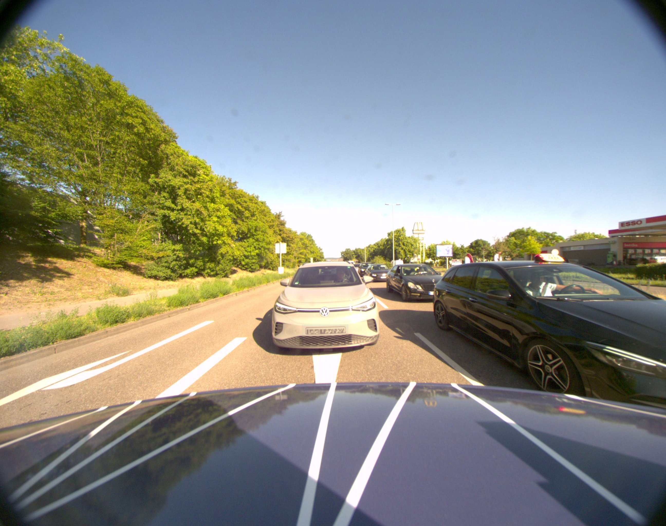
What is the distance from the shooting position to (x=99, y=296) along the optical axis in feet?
32.8

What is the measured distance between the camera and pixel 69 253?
13012 millimetres

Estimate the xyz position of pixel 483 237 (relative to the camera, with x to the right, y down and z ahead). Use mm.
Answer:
(40280, -7470, 63187)

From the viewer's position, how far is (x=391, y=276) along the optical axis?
442 inches

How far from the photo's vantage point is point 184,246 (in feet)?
50.8

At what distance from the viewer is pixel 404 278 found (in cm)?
986

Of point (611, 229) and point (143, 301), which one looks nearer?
point (143, 301)

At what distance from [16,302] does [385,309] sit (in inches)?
491

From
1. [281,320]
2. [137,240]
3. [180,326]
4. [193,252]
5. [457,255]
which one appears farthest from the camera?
[457,255]

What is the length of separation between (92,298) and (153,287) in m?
3.69

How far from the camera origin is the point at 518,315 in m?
2.98

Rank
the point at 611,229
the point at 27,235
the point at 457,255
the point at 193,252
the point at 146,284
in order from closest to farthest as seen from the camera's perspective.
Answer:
the point at 27,235 < the point at 146,284 < the point at 193,252 < the point at 611,229 < the point at 457,255

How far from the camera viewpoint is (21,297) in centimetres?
818

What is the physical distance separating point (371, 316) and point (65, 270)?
15.1 m

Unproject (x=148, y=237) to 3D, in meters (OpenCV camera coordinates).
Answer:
(-13.12, -1.95, 16.54)

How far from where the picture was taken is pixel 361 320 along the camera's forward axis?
12.4 feet

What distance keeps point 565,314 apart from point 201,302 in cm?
1089

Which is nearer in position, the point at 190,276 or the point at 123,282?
the point at 123,282

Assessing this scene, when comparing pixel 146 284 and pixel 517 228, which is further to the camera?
pixel 517 228

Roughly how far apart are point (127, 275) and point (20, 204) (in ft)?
16.6

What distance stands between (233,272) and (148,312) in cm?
1950

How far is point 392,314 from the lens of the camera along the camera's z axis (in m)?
7.54

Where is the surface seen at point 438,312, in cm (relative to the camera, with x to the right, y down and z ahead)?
(232, 105, 521)
